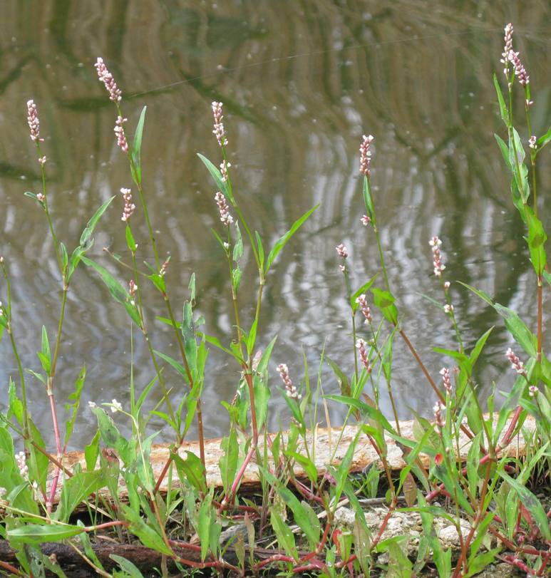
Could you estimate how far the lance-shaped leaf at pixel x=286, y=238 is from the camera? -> Approx. 1028 millimeters.
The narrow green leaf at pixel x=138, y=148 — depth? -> Approx. 1018 millimeters.
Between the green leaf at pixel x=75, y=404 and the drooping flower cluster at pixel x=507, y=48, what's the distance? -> Approx. 442 millimeters.
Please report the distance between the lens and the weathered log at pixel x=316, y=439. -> Approx. 1236 millimeters.
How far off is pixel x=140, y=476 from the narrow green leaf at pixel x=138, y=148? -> Approx. 246 millimeters.
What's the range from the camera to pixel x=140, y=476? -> Approx. 984 millimeters.
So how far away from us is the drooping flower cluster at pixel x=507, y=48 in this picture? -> Approx. 991 millimeters.
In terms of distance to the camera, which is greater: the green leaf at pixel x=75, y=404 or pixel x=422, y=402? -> Pixel x=422, y=402.
